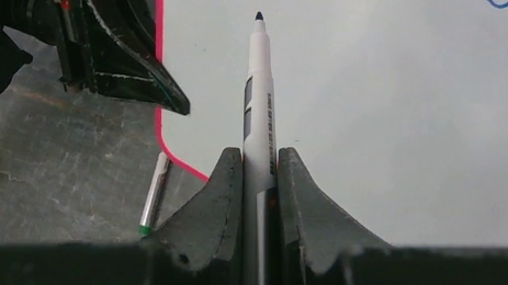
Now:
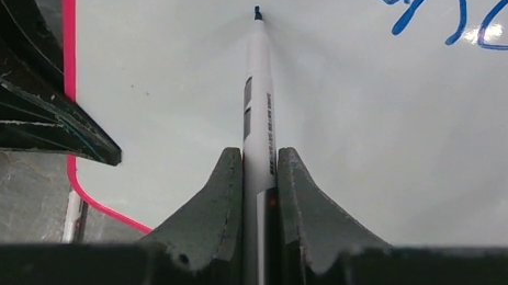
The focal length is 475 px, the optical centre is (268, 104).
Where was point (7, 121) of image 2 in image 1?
[118, 75]
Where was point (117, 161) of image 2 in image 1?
[187, 111]
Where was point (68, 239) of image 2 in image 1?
[153, 189]
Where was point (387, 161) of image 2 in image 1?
[361, 88]
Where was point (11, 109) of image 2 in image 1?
[120, 69]
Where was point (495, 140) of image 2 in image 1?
[426, 55]
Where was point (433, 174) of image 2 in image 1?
[394, 95]
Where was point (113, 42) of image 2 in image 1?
[184, 16]
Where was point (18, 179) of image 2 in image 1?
[126, 144]
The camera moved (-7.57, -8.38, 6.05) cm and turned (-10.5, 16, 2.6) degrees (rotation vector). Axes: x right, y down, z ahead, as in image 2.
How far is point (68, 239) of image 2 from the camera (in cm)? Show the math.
Match in image 1: (153, 189)
Lens distortion: small
Corrected for the turn = (153, 189) rotated by (10.5, -16, -2.6) degrees = (4, 114)
Parallax in y = 114 - 239 = -125 px
Pixels from centre = 114 - 104 = 10 px
Depth = (focal length * move down - pixels from centre * move ahead) / parallax = (475 * (-8.38) - 10 * 6.05) / (-125) = (-3980.5 - 60.5) / (-125) = -4041 / (-125) = 32.3 cm
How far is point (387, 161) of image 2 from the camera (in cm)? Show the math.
Match in image 1: (361, 88)
Lens distortion: small
Corrected for the turn = (361, 88) rotated by (10.5, -16, -2.6) degrees = (225, -2)
Parallax in y = -2 - 161 = -163 px
Pixels from centre = -2 - 104 = -106 px
Depth = (focal length * move down - pixels from centre * move ahead) / parallax = (475 * (-8.38) - (-106) * 6.05) / (-163) = (-3980.5 - (-641.3)) / (-163) = -3339.2 / (-163) = 20.5 cm
